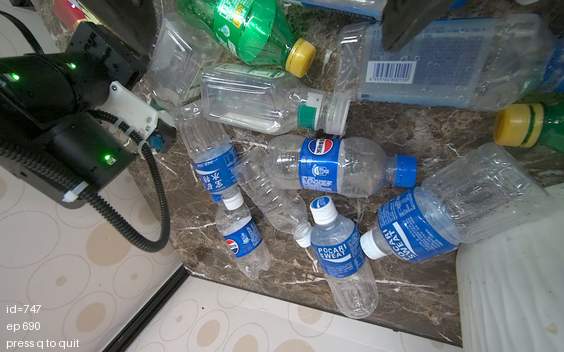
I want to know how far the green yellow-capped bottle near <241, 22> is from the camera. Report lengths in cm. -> 19.9 cm
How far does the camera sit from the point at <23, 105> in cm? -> 16.2 cm
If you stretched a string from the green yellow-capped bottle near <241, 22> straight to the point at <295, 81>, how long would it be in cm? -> 7.3 cm
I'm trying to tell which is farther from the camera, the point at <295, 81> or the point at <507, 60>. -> the point at <295, 81>
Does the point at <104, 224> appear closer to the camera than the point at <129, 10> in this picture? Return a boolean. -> false
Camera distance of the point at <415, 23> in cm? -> 7.6 cm
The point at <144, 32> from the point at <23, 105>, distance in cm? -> 16.8 cm
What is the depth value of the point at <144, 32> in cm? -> 8.2 cm
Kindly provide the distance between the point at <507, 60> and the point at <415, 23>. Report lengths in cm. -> 12.5 cm
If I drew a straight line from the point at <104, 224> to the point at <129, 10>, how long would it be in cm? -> 63.9 cm
